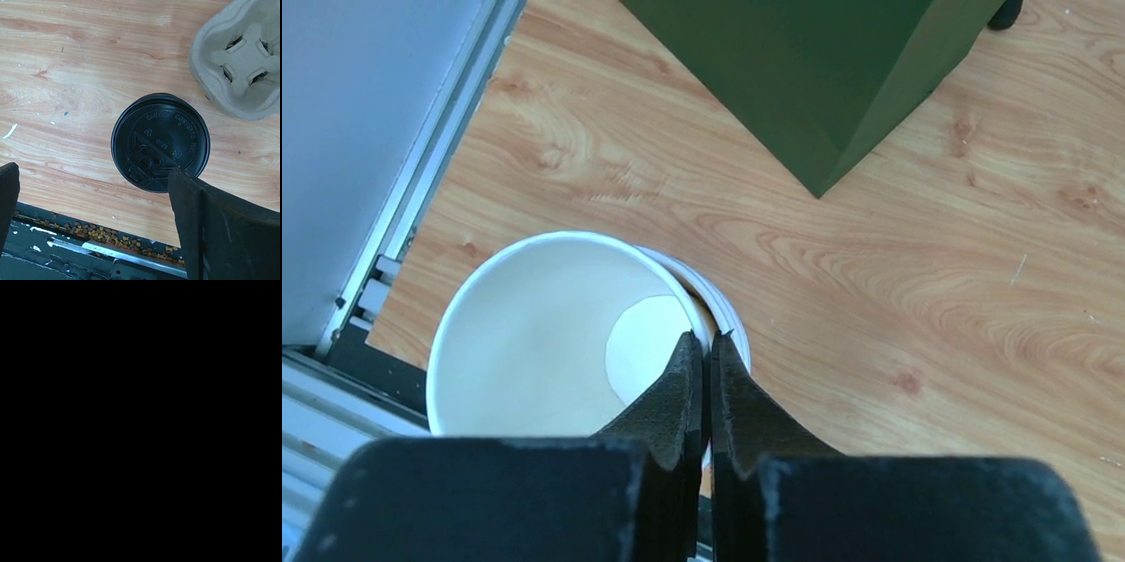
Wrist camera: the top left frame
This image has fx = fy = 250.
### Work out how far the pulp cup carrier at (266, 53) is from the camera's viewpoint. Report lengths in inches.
approx. 10.9 inches

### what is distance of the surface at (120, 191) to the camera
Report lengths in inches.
approx. 14.1 inches

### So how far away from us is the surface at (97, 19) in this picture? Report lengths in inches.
approx. 12.7 inches

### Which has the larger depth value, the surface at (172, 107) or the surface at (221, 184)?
the surface at (221, 184)

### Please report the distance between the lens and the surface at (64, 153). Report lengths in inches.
approx. 14.0 inches

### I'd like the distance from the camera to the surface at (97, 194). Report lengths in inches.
approx. 14.3 inches

